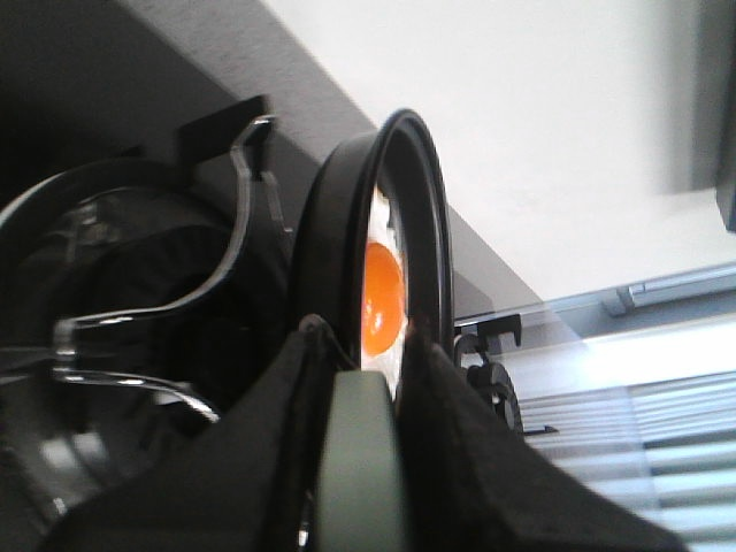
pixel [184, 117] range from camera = 29.9 cm
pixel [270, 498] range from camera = 6.2 cm
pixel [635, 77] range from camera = 51.7 cm
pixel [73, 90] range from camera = 23.7 cm
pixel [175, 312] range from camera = 19.3 cm
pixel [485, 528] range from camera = 6.1 cm
